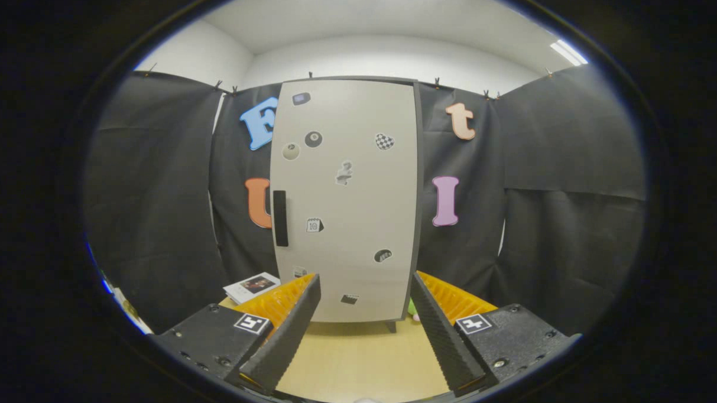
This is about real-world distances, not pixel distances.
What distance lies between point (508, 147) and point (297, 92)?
1157 millimetres

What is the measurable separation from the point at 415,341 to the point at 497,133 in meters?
1.32

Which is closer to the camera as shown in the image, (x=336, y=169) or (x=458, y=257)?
(x=336, y=169)

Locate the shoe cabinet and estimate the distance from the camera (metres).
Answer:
(346,199), 0.435 metres

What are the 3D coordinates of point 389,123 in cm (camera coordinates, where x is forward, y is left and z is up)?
(42.3, -7.3, 21.3)

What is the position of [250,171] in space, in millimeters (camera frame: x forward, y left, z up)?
(944, 598, 193)

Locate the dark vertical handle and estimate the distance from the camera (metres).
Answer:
[280,218], 0.425 metres

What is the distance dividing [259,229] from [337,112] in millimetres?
832

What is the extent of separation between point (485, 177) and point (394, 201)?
2.798 feet

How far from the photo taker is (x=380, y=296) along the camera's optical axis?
0.47 meters

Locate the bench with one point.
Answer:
(357, 358)

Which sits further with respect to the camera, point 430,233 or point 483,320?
point 430,233

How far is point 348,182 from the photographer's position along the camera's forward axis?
43.1cm

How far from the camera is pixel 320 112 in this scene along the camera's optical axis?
0.41 m

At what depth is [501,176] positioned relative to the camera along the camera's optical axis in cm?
93.6

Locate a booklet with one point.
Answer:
[252, 286]

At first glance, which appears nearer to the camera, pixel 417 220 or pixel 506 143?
pixel 417 220

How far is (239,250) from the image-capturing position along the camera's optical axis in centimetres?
94.0

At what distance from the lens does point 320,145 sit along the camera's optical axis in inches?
16.52

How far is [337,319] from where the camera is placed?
47.1 cm

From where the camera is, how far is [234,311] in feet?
0.22
